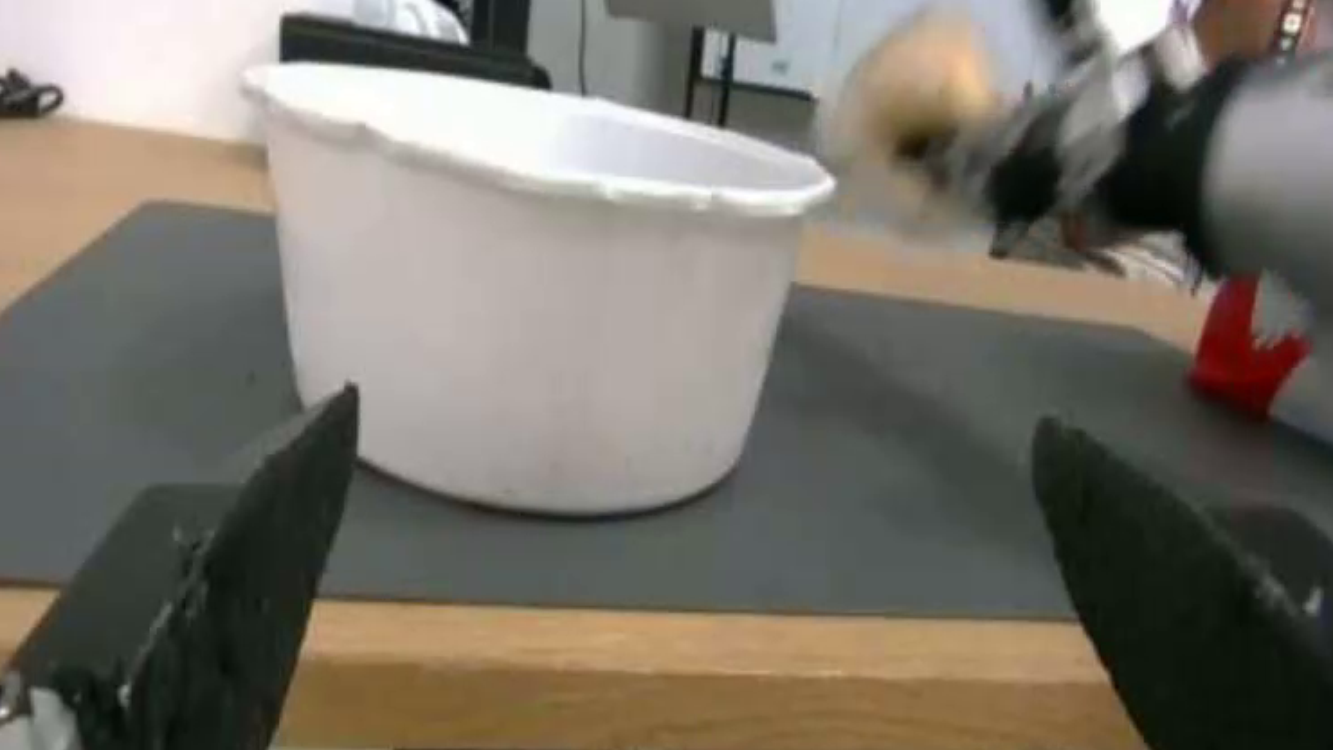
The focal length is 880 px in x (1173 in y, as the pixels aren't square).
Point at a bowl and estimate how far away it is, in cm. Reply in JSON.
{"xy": [537, 296], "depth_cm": 27.9}
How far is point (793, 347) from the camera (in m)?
0.541
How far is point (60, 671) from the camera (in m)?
0.077
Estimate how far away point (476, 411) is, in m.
0.295
